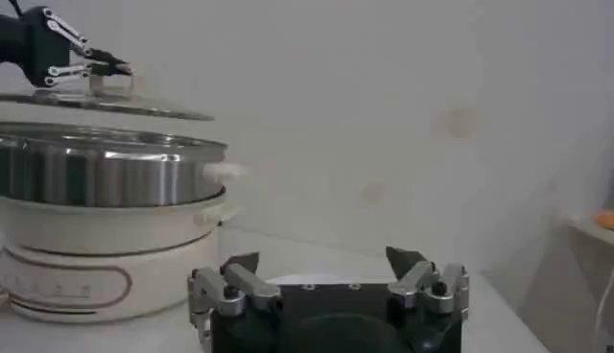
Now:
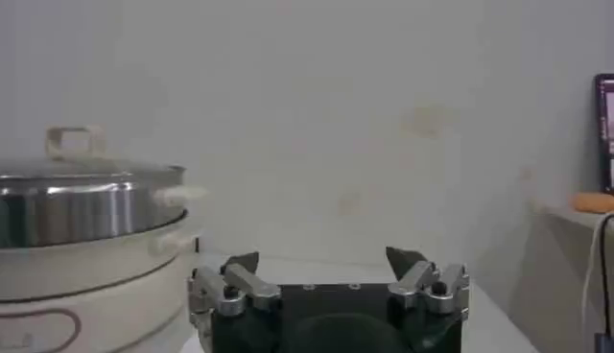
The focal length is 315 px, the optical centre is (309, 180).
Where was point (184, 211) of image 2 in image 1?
[223, 188]
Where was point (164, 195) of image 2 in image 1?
[211, 169]
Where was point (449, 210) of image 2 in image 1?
[471, 212]
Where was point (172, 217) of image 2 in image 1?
[213, 192]
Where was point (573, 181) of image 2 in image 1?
[599, 198]
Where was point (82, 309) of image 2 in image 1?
[134, 269]
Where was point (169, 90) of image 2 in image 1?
[207, 64]
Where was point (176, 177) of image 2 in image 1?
[219, 154]
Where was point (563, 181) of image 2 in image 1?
[589, 197]
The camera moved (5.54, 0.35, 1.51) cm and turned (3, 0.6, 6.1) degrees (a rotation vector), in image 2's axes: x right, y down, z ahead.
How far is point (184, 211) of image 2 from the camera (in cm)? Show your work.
Same point in image 1: (223, 188)
Lens distortion: small
Without the rotation = (223, 188) rotated by (-3, -0.6, -6.1) degrees = (221, 214)
Shift in x = 221 - 184 = 37 px
Pixels from centre = 221 - 309 = -88 px
Depth = (focal length * move right - pixels from centre * move ahead) / shift = (315 * 5.54 - (-88) * 1.51) / 37 = (1745.1 - (-132.88)) / 37 = 1877.98 / 37 = 50.8 cm
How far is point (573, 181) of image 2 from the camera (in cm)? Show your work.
Same point in image 1: (599, 198)
Lens distortion: small
Without the rotation = (599, 198) rotated by (-3, -0.6, -6.1) degrees = (595, 184)
Shift in x = 595 - 573 = 22 px
Pixels from centre = 595 - 309 = 286 px
Depth = (focal length * move right - pixels from centre * move ahead) / shift = (315 * 5.54 - 286 * 1.51) / 22 = (1745.1 - 431.86) / 22 = 1313.24 / 22 = 59.7 cm
